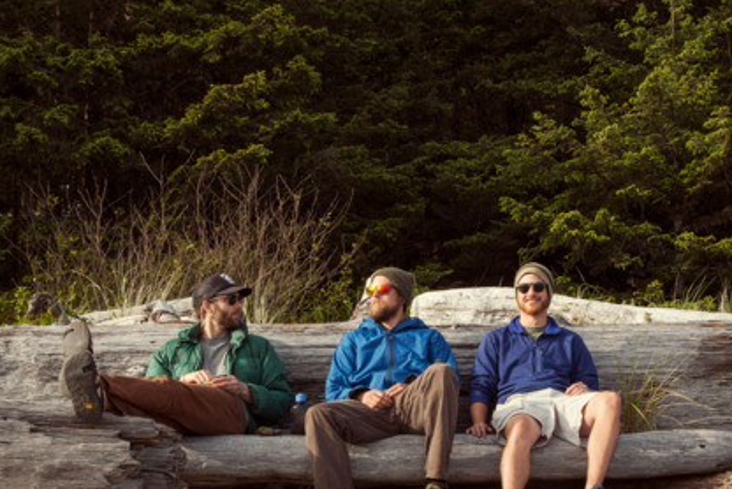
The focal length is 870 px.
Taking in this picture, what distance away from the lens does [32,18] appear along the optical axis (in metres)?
13.0

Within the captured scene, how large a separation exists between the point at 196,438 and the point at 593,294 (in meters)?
8.10

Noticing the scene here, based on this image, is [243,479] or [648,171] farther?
[648,171]

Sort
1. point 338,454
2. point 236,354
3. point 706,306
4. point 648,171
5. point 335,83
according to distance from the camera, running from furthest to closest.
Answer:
1. point 335,83
2. point 648,171
3. point 706,306
4. point 236,354
5. point 338,454

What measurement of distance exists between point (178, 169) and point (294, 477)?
764cm

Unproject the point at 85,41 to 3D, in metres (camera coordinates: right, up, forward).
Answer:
(-4.04, 2.92, 13.34)

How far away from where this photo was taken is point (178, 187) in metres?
11.8

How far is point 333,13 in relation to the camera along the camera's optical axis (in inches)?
542

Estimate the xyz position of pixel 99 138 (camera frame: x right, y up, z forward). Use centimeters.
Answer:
(-338, 134, 1165)

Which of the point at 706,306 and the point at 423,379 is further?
the point at 706,306

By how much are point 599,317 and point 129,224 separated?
271 inches

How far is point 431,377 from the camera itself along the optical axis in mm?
4500

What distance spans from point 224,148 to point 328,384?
296 inches

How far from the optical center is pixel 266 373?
5.12 meters

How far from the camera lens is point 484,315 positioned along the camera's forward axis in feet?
24.2

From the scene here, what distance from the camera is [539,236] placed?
1369 centimetres

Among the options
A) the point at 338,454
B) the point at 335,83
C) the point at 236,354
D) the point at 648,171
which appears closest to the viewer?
the point at 338,454

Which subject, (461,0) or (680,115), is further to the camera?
(461,0)

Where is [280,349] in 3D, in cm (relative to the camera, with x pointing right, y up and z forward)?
(-54, -67, 560)

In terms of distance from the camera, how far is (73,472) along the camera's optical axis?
4.05 meters

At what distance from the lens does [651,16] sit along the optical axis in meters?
13.1

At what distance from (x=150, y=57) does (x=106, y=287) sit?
199 inches

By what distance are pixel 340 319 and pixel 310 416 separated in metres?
5.54
